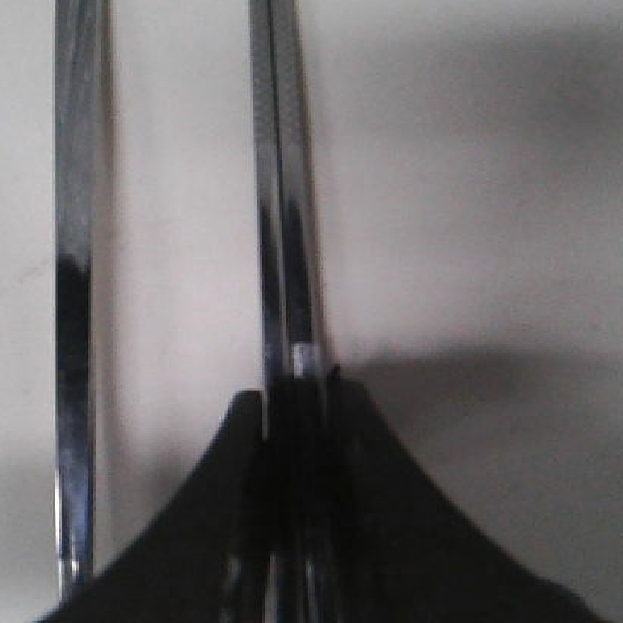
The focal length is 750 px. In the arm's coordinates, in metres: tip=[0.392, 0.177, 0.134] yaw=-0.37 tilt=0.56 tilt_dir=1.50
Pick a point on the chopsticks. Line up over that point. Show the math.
Chopsticks: pixel (279, 151)
Going straight down, the gripper lands at: (308, 444)
Gap right in the picture ≈ -0.006 m
Gap up in the picture ≈ 0.050 m
Picture right, in the arm's axes = (cos(yaw), sin(yaw)) = (cos(-0.37), sin(-0.37)) = (0.932, -0.362)
Picture up, in the arm's axes = (-sin(yaw), cos(yaw)) = (0.362, 0.932)
Move = gap right × picture right + gap up × picture up = -0.006 × (0.932, -0.362) + 0.050 × (0.362, 0.932) = (0.013, 0.049) m
Goal = tip + move = (0.392, 0.177) + (0.013, 0.049) = (0.405, 0.226) m
Distance to move = √(0.013² + 0.049²) = 0.051 m
Lined up before moving (within 0.02 m)? 0.051 ≥ 0.02, so no
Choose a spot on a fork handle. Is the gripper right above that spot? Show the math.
Fork handle: pixel (75, 259)
Going straight down, the gripper lands at: (308, 444)
Gap right in the picture ≈ -0.044 m
Gap up in the picture ≈ 0.032 m
Picture right, in the arm's axes = (cos(yaw), sin(yaw)) = (cos(-0.37), sin(-0.37)) = (0.932, -0.362)
Picture up, in the arm's axes = (-sin(yaw), cos(yaw)) = (0.362, 0.932)
Move = gap right × picture right + gap up × picture up = -0.044 × (0.932, -0.362) + 0.032 × (0.362, 0.932) = (-0.029, 0.046) m
Goal = tip + move = (0.392, 0.177) + (-0.029, 0.046) = (0.363, 0.223) m
Distance to move = √((-0.029)² + 0.046²) = 0.054 m
Lined up (within 0.02 m)? 0.054 ≥ 0.02, so no
